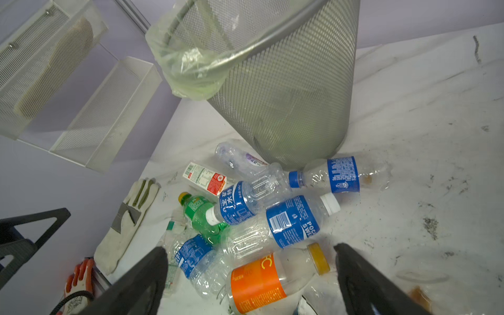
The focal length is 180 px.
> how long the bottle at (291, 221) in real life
21.5 centimeters
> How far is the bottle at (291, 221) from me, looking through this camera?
28.0 centimeters
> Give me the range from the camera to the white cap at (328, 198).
28.7 centimeters
